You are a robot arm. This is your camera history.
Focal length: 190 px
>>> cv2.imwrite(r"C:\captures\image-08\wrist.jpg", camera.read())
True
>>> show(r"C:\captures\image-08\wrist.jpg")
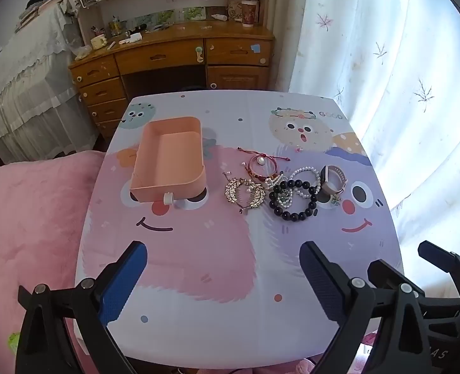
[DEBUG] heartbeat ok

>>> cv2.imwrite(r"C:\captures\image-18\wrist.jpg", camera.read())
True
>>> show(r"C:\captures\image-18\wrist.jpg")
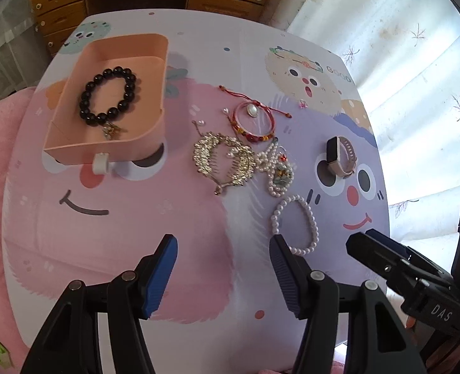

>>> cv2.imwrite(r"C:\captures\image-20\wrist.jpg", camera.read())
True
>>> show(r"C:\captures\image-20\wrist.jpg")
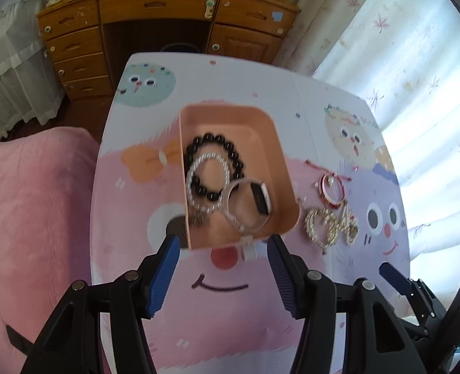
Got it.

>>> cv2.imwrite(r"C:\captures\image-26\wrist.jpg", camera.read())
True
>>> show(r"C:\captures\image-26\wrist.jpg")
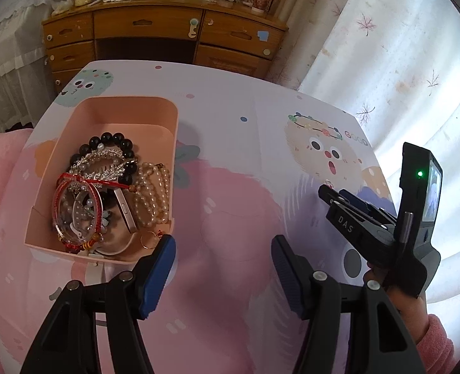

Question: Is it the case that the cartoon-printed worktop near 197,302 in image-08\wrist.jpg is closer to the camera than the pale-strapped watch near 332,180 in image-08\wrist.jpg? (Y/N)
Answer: Y

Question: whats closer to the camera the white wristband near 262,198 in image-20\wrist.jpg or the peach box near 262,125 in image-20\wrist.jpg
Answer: The white wristband

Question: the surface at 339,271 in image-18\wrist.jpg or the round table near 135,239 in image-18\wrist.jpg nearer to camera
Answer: The round table near 135,239 in image-18\wrist.jpg

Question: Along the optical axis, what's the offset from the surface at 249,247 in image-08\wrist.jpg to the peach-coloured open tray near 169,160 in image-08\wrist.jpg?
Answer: 8.5 centimeters

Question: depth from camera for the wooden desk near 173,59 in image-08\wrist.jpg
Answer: 82.0 centimeters

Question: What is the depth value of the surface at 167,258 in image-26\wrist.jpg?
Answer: 9.7 centimeters

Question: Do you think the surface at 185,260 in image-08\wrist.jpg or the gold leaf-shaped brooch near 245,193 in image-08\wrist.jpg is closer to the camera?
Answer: The surface at 185,260 in image-08\wrist.jpg

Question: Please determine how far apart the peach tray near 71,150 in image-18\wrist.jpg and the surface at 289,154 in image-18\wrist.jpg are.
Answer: 26.0 centimeters

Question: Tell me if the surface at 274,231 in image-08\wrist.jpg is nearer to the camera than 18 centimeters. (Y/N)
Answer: N

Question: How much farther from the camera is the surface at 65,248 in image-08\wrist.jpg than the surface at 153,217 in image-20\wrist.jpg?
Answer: 18.6 centimeters

